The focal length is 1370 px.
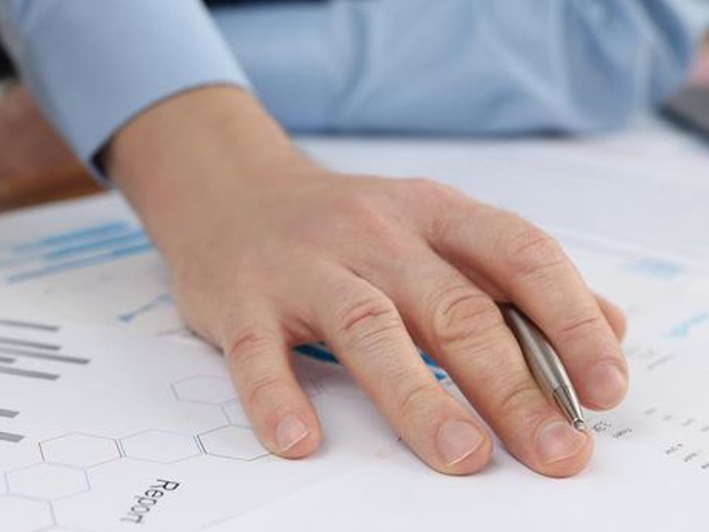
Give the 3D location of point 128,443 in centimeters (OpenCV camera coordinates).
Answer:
(-7, 6, 45)

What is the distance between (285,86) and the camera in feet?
3.09

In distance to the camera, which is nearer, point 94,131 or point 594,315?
point 594,315

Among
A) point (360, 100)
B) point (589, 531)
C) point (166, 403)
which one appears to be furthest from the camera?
point (360, 100)

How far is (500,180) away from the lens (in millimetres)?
843

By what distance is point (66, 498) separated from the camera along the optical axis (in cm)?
40

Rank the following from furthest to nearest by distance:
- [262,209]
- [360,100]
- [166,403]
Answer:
[360,100] → [262,209] → [166,403]

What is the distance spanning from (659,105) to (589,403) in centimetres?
62

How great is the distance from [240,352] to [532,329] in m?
0.11

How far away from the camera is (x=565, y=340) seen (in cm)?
49

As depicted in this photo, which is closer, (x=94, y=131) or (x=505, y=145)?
(x=94, y=131)

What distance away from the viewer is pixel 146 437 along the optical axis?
1.49ft

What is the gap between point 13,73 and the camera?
225cm

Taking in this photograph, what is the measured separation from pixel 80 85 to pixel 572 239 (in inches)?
10.6

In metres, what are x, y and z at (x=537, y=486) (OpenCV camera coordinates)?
(0.06, 0.07, 0.43)

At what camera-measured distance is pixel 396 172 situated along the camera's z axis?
84 centimetres

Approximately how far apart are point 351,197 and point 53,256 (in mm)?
181

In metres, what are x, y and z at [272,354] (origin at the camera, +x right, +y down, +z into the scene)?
(-0.03, 0.03, 0.50)

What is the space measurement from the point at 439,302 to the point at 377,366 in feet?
0.14

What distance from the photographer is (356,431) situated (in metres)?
0.47

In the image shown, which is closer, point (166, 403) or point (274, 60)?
point (166, 403)

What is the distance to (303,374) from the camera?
53cm

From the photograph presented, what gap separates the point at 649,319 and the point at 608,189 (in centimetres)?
24
